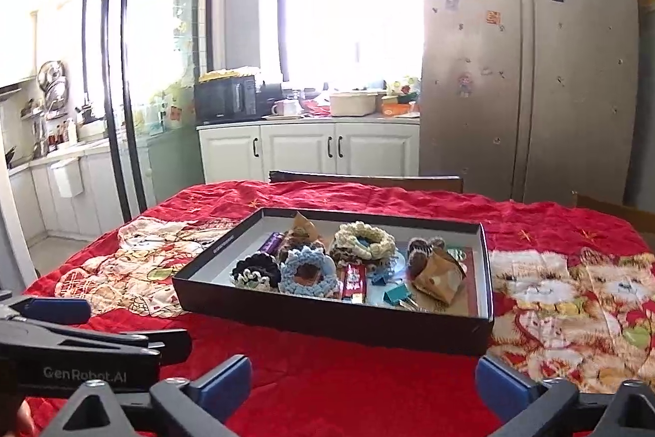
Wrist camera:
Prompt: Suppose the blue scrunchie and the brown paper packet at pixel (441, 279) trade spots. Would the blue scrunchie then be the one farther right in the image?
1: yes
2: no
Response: 1

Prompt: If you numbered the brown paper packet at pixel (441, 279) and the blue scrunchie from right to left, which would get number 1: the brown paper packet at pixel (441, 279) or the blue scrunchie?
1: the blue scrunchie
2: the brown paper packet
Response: 2

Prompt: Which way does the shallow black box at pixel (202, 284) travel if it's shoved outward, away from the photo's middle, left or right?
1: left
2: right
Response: 1

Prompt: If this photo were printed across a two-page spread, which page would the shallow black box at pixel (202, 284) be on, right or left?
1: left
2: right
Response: 1

